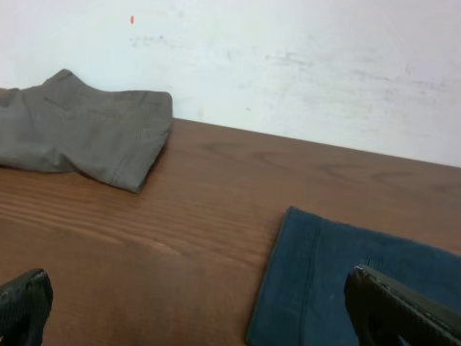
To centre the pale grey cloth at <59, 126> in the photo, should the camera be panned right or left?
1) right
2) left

2) left

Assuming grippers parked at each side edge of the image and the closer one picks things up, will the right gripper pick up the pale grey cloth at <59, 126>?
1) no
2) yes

1) no

